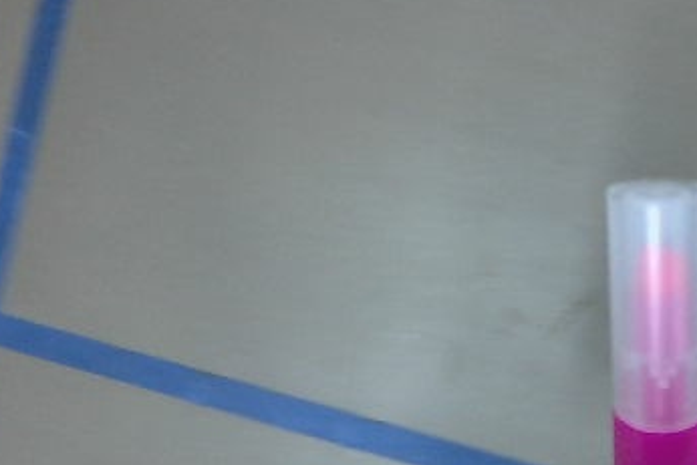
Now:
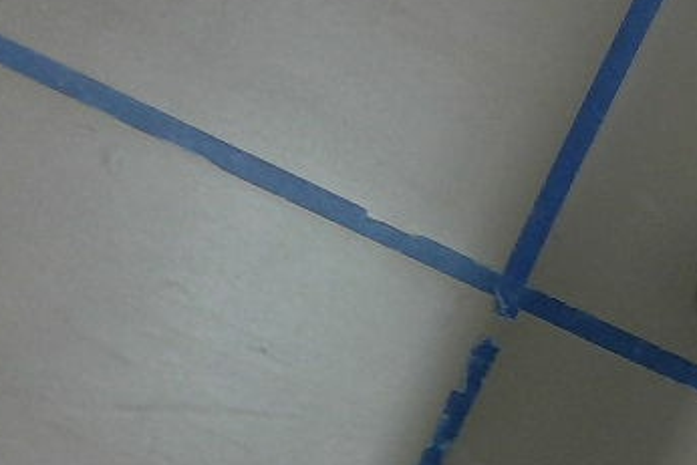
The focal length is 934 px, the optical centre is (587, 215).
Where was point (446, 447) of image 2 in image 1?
out of view
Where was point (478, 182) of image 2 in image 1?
out of view
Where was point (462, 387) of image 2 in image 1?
out of view
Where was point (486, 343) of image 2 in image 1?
out of view
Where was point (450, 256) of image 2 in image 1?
out of view
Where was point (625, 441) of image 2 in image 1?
out of view
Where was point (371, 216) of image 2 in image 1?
out of view
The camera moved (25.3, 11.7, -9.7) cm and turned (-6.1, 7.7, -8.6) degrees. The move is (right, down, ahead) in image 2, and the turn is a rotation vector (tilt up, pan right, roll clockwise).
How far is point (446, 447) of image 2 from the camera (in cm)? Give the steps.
In image 1: out of view, so can't triangulate
Depth ≈ 40.1 cm
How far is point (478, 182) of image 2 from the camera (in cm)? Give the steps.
In image 1: out of view, so can't triangulate
Depth ≈ 38.2 cm
